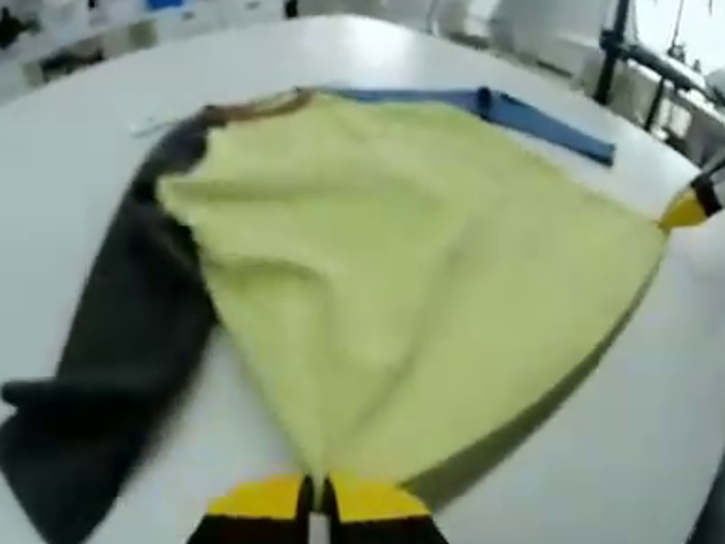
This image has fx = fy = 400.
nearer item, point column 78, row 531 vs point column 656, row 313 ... point column 78, row 531
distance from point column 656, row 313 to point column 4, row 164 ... 70.8 cm
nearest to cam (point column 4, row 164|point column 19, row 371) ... point column 19, row 371
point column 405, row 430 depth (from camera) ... 15.1 cm
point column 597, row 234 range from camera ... 27.9 cm
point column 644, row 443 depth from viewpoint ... 16.5 cm
